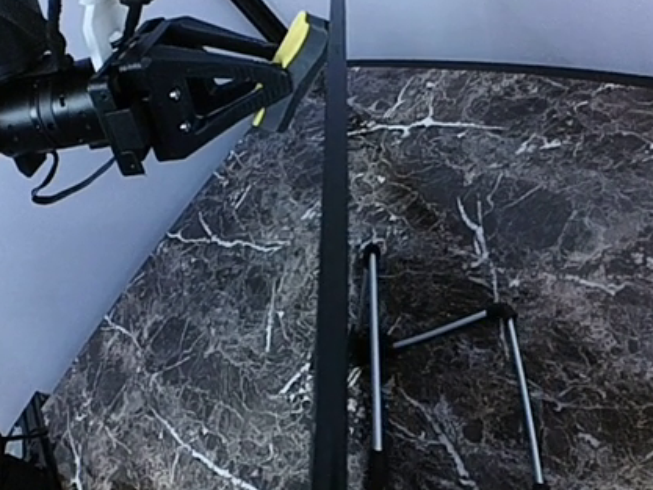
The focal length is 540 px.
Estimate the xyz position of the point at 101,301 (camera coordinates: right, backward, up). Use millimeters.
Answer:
(-362, -808, -89)

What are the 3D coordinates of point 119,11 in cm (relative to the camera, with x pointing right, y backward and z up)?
(-11.5, -26.6, 13.1)

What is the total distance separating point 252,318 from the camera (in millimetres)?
552

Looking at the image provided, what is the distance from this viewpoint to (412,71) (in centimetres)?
64.7

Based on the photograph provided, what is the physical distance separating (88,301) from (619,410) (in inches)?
29.85

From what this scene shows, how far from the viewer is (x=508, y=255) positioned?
1.333ft

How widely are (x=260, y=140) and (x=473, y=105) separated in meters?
0.352

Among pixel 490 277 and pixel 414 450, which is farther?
pixel 490 277

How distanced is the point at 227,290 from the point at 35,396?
1.459ft

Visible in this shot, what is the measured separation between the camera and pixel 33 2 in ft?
0.895

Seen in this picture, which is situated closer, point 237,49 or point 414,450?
point 237,49

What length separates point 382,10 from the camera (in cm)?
64.2

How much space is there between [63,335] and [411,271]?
0.604 meters

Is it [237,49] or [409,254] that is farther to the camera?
[409,254]

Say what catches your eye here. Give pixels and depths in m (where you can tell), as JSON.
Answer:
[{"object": "whiteboard", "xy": [332, 246]}, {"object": "eraser", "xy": [292, 39], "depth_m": 0.281}]

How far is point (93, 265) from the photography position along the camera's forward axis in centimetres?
78.8

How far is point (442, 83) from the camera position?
592 millimetres

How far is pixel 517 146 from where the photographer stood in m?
0.467
